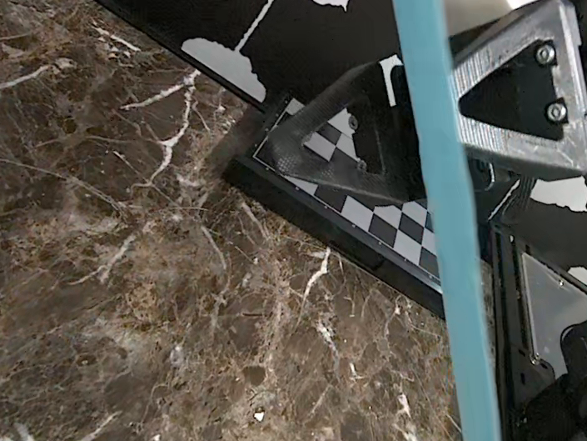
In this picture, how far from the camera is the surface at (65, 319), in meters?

0.424 meters

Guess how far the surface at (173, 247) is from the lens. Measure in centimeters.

49.9 centimeters

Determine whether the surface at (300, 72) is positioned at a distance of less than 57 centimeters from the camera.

no

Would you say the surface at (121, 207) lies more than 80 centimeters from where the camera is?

no

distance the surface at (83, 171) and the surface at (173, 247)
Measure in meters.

0.086 meters

